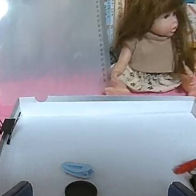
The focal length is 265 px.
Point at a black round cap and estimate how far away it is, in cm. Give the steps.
Position in the image: (81, 192)
Edges: (64, 192), (97, 190)
Span in the image = sqrt((97 - 64)**2 + (192 - 190)**2) = 33 px
True span ~ 3.4 cm
Distance from the camera = focal length * true span / span in the image = 265 * 3.4 / 33 = 27.3 cm
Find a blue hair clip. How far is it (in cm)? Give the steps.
Position in the image: (77, 168)
Edges: (61, 168), (93, 172)
Span in the image = sqrt((93 - 61)**2 + (172 - 168)**2) = 32 px
True span ~ 3.7 cm
Distance from the camera = focal length * true span / span in the image = 265 * 3.7 / 32 = 30.6 cm
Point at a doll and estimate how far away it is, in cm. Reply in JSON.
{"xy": [157, 51], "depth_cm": 51.9}
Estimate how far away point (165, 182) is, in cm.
29.4
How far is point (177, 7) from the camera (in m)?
0.474
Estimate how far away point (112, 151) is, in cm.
34.1
